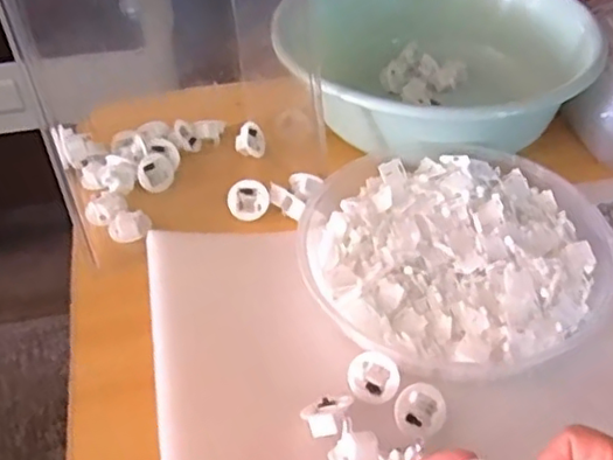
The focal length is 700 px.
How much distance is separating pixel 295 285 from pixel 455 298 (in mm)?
113

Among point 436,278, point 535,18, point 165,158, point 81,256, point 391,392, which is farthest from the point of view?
point 535,18

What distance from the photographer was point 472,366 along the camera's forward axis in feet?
1.437

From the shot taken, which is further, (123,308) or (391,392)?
(123,308)

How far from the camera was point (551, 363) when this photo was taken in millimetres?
448

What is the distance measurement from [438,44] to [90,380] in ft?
1.667

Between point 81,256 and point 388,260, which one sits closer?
point 388,260

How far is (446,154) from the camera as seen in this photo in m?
0.584

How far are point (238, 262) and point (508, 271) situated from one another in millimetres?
193

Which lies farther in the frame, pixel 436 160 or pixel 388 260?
pixel 436 160

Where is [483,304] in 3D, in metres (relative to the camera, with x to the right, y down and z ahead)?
(0.122, 0.051, 0.472)

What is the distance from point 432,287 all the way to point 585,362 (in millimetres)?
115

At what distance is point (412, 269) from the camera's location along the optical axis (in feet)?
1.633

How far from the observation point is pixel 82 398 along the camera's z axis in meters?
0.472

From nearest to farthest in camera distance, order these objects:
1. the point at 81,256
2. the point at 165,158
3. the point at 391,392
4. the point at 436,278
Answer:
the point at 391,392 < the point at 436,278 < the point at 81,256 < the point at 165,158

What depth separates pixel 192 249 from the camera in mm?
521

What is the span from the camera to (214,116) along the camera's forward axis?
2.284 feet

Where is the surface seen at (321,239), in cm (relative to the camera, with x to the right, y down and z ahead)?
(1.2, 0.8, 53.2)

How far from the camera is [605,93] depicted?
0.610 meters

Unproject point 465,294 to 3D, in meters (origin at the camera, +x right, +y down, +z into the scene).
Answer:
(0.111, 0.045, 0.483)

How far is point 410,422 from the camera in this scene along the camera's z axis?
42.8 centimetres

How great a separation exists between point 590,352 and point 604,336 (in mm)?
17

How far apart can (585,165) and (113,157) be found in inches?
17.01
